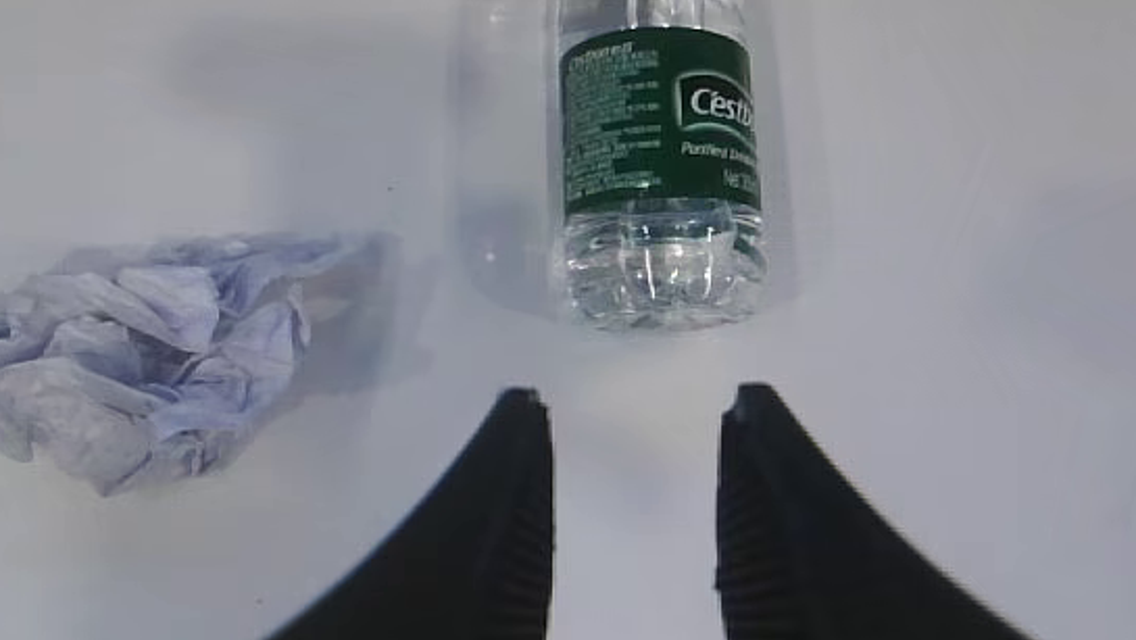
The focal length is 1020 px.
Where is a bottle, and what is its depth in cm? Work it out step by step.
Location: (663, 211)
Edge pixels: (561, 63), (747, 63)
Size in the image = 747 - 561 = 186 px
Actual size ≈ 5.7 cm
Depth = focal length · actual size / size in the image = 1020 · 5.7 / 186 = 31.3 cm
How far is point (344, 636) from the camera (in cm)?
7.1
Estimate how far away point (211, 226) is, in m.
0.328
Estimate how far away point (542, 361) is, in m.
0.327
